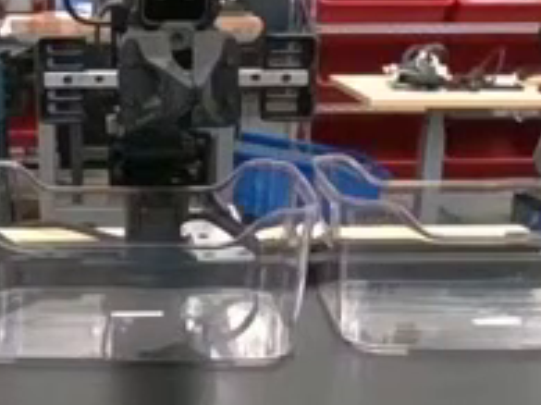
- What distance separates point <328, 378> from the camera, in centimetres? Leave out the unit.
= 58.2
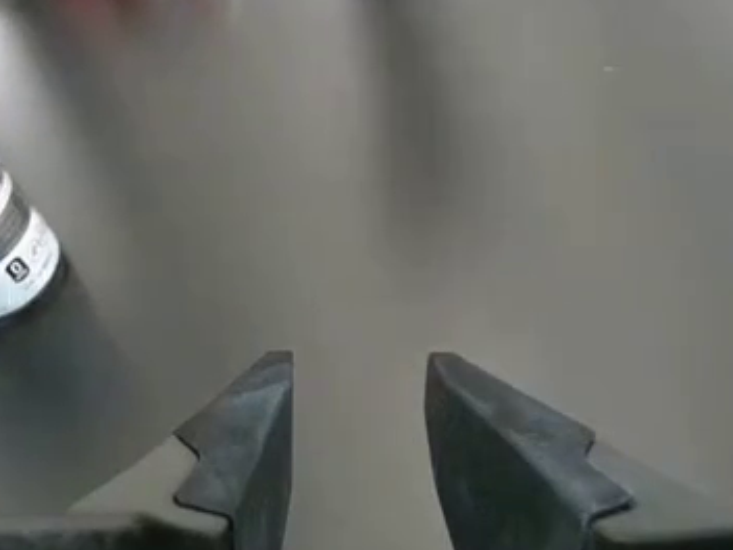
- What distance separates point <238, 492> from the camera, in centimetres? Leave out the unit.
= 6.1
